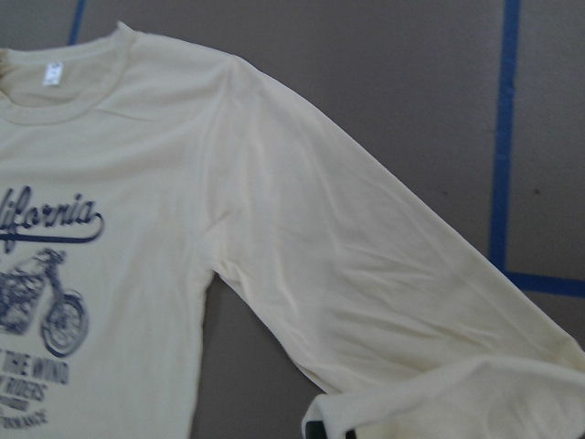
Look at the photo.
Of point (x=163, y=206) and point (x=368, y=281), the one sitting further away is point (x=163, y=206).
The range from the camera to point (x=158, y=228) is 13.4 inches.
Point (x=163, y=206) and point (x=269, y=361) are 5.9 inches apart.
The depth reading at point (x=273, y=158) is 12.8 inches.
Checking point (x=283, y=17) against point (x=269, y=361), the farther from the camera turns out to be point (x=283, y=17).
